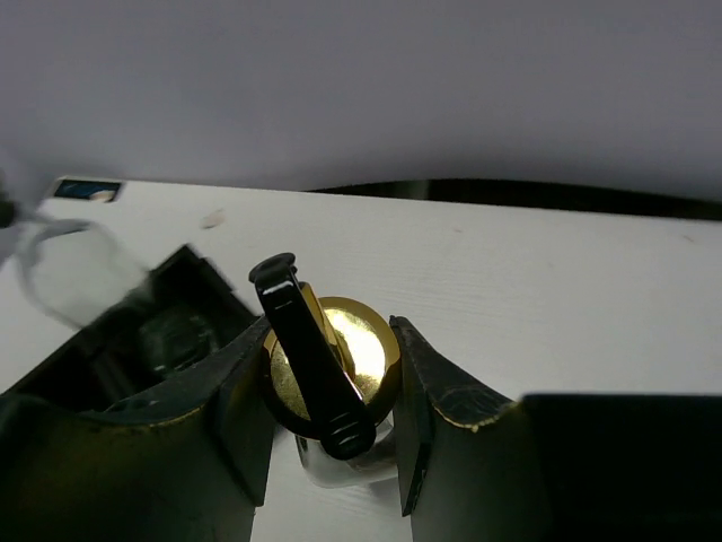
What distance separates the spot at pixel x=64, y=99 from the camera, in millimeters?
=> About 495 millimetres from the camera.
Quick one: depth of the spot at pixel x=403, y=268, in millimeters?
=> Around 459 millimetres.
Distance of the spot at pixel x=168, y=132 from the lens, in millimeters?
=> Maybe 515 millimetres.
Tell me how far into the scene the spot at pixel x=648, y=166 sits, measured from the camera. In millimeters, please.
=> Depth: 435 millimetres.
How far does the spot at pixel x=63, y=426 lie from the point of view of this shot, in millimeters?
=> Approximately 42 millimetres.
What is the direct line distance between the spot at pixel x=403, y=268 and the spot at pixel x=193, y=393, in millimeters?
=> Best guess: 387 millimetres.
depth of the spot at pixel x=193, y=393
In millimeters, please.
=> It's 81 millimetres away.
